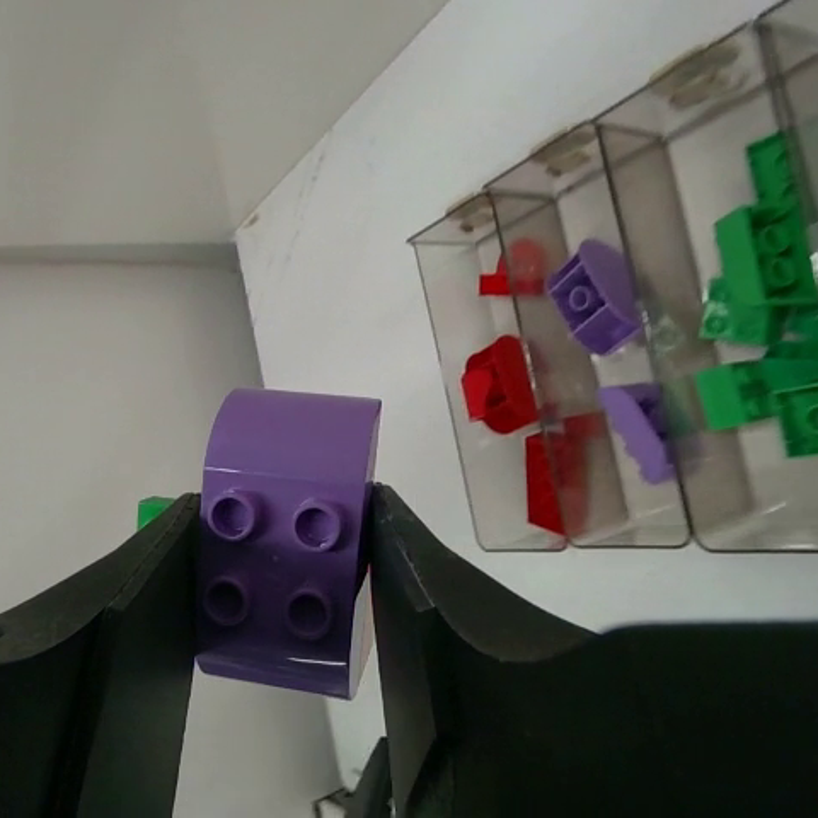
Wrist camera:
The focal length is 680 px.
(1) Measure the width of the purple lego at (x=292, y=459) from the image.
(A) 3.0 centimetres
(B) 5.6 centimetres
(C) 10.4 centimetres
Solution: A
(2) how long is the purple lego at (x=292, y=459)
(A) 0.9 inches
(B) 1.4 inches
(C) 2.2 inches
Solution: C
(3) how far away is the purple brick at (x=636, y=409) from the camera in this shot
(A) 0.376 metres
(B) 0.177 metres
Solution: A
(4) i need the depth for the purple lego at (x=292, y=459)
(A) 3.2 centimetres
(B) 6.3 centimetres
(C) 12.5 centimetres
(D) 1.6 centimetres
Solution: C
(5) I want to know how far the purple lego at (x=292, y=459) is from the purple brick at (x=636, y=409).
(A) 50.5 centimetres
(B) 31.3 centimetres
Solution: B
